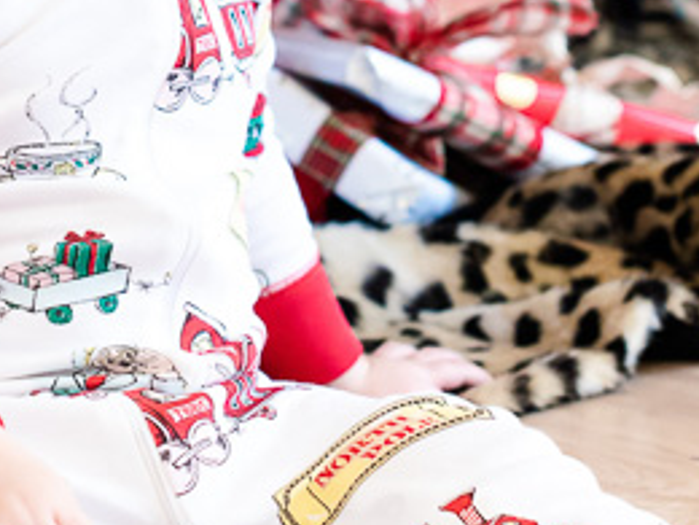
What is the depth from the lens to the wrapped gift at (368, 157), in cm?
146.0
